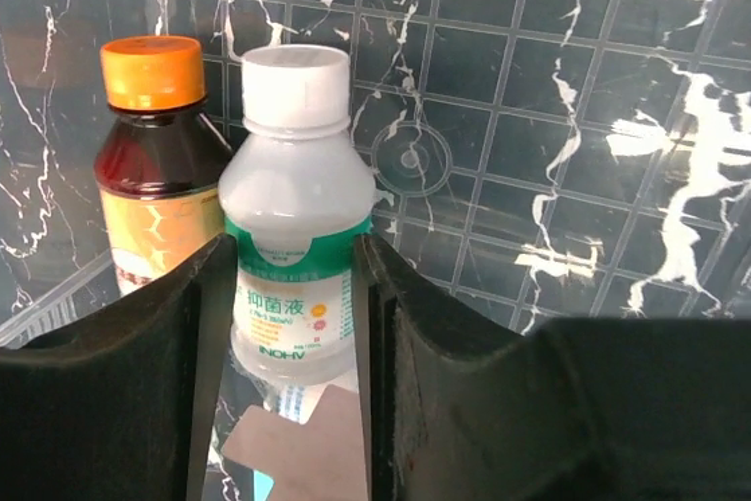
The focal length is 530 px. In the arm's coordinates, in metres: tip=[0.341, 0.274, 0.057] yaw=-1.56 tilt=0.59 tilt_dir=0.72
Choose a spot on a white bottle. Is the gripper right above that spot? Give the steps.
White bottle: pixel (296, 188)
Spot straight below the gripper: (293, 243)
Offset right in the image ≈ 0.003 m
Offset up in the image ≈ 0.020 m
Image right, in the arm's axes = (cos(yaw), sin(yaw)) = (cos(-1.56), sin(-1.56)) = (0.011, -1.000)
Image up, in the arm's axes = (-sin(yaw), cos(yaw)) = (1.000, 0.011)
Move = offset right × image right + offset up × image up = 0.003 × (0.011, -1.000) + 0.020 × (1.000, 0.011) = (0.020, -0.003) m
New position = tip + move = (0.341, 0.274) + (0.020, -0.003) = (0.361, 0.271) m
Distance to move = √(0.020² + (-0.003)²) = 0.02022 m
Lined up (within 0.02 m)? 0.02022 ≥ 0.02, so no
